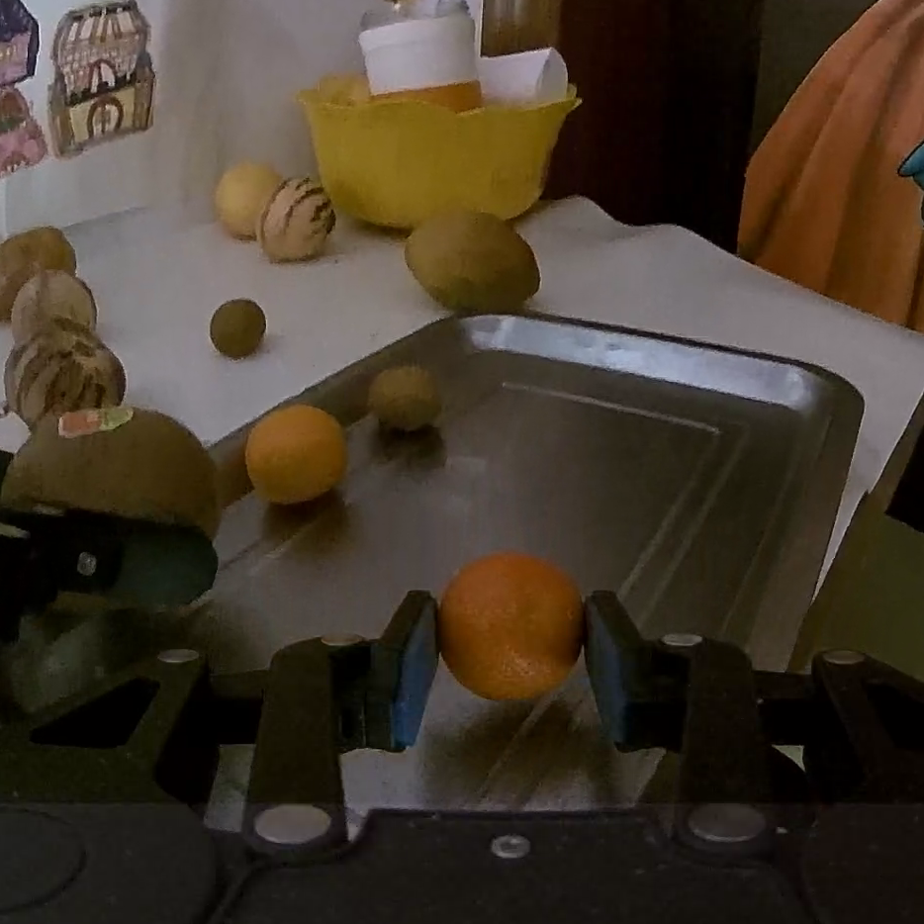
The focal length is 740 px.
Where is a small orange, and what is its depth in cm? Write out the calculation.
Pixel: (513, 624)
Opposite edges: (511, 551), (511, 700)
Span in pixels = 700 - 551 = 149 px
Actual span ≈ 3.0 cm
Depth = focal length * actual span / span in pixels = 740 * 3.0 / 149 = 14.9 cm
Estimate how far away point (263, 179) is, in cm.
48.3
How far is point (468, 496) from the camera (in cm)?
25.5
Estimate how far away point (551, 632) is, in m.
0.140
